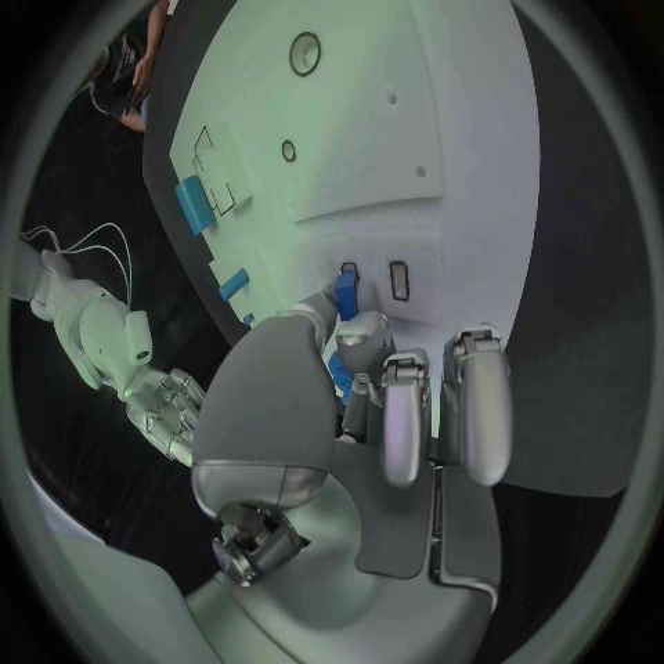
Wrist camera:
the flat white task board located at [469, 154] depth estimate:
6 centimetres
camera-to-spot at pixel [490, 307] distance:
9 centimetres
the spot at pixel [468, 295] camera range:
10 centimetres
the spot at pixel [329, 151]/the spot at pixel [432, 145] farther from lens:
the spot at pixel [329, 151]
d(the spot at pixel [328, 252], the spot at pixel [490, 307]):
11 centimetres
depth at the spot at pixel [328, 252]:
13 centimetres
